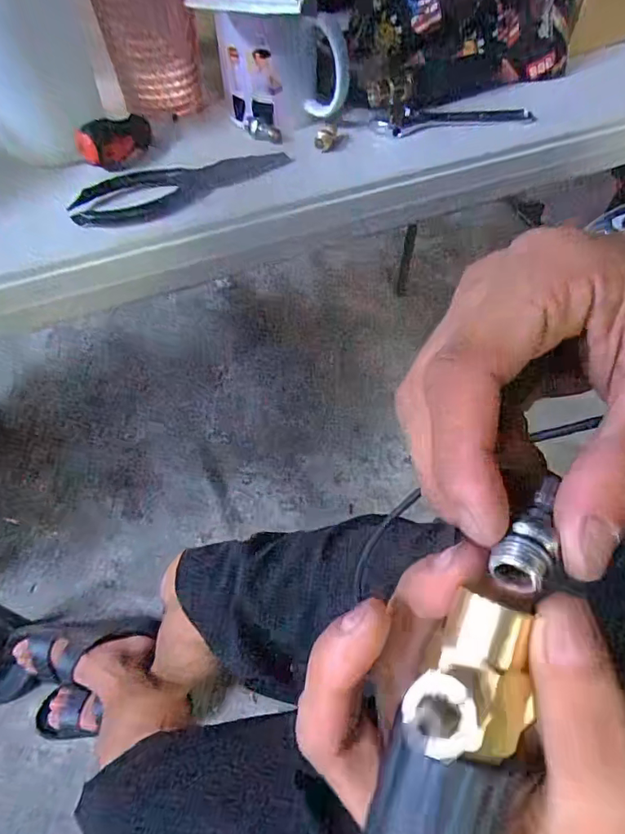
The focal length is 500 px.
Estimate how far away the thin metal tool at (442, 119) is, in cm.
45.1
